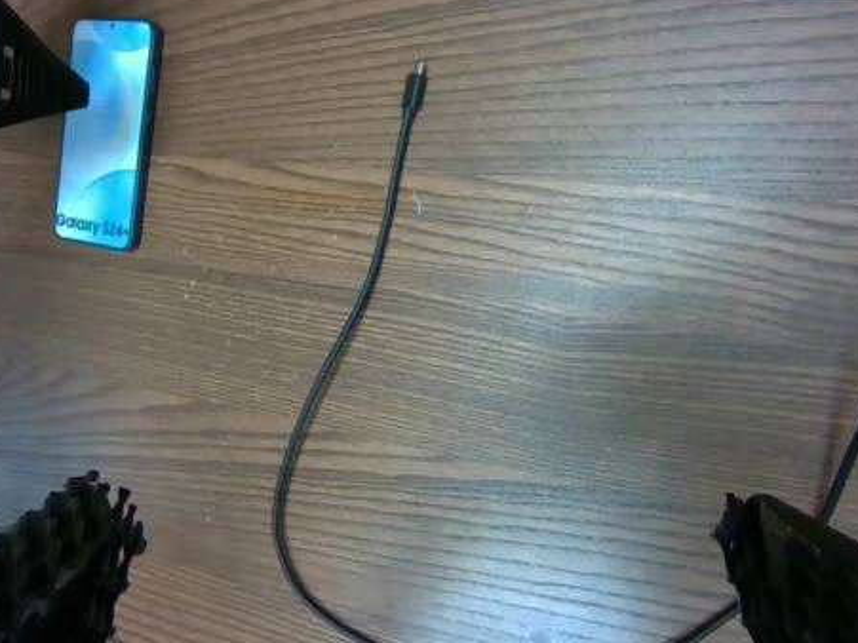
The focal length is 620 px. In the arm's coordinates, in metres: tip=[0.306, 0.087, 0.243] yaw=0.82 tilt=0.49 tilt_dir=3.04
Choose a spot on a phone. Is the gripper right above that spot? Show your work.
Phone: at (115, 44)
Where the gripper would land: (582, 341)
Offset right in the image ~ -0.315 m
Offset up in the image ~ 0.193 m
Image right, in the arm's axes = (cos(yaw), sin(yaw)) = (cos(0.82), sin(0.82)) = (0.682, 0.731)
Image up, in the arm's axes = (-sin(yaw), cos(yaw)) = (-0.731, 0.682)
Move = offset right * image right + offset up * image up = -0.315 * (0.682, 0.731) + 0.193 * (-0.731, 0.682) = (-0.356, -0.099) m
Goal = tip + move = (0.306, 0.087) + (-0.356, -0.099) = (-0.050, -0.012) m
Distance to move = sqrt((-0.356)**2 + (-0.099)**2) = 0.370 m
Lined up (within 0.02 m)? 0.370 >= 0.02, so no
